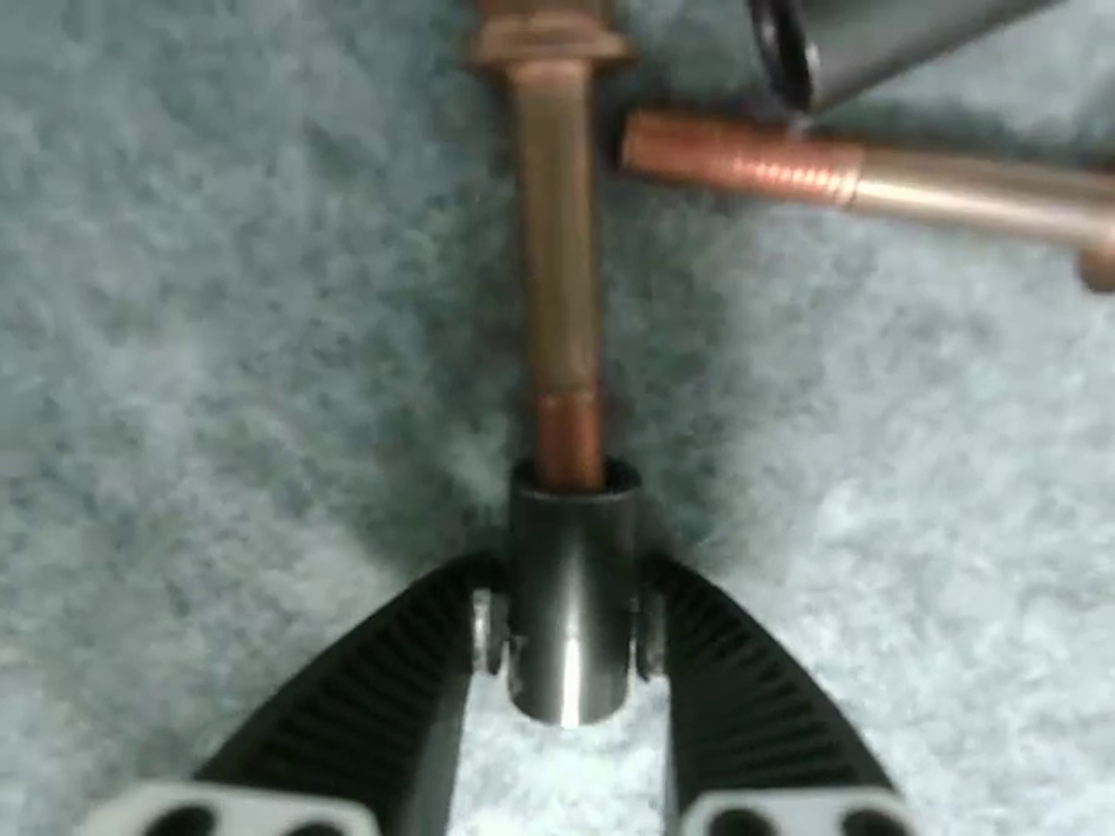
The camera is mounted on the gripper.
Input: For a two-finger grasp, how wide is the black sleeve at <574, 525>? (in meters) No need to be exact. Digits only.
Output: 0.02
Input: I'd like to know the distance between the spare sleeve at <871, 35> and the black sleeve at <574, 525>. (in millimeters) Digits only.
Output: 68
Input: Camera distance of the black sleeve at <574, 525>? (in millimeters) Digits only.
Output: 103
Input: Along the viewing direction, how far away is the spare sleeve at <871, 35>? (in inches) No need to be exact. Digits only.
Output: 4
